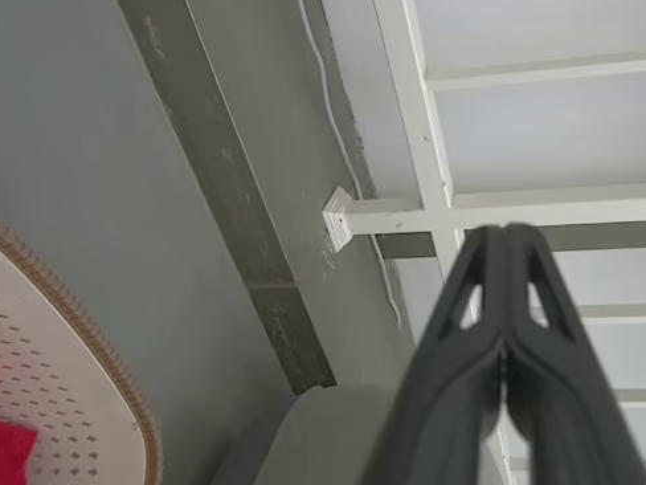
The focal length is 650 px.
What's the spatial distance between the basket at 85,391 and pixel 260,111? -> 40.0 centimeters.
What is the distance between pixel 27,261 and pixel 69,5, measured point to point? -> 32.0 centimeters.
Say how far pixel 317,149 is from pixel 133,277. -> 32.4 centimeters.
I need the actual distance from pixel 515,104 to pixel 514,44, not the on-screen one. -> 9.8 centimeters.
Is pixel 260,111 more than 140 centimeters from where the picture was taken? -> No.
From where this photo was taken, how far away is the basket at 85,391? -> 51.7 centimeters.
